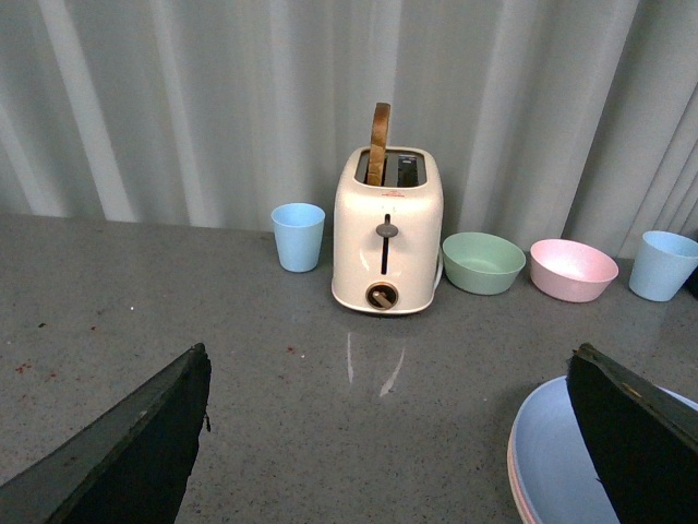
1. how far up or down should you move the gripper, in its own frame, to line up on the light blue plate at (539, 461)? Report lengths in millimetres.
down 270 mm
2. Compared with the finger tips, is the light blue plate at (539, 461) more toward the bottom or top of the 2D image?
bottom
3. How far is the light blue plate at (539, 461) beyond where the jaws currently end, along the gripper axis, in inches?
about 7 in
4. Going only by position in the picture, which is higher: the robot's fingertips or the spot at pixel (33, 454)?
the robot's fingertips
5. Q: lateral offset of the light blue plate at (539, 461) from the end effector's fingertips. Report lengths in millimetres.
right 160 mm
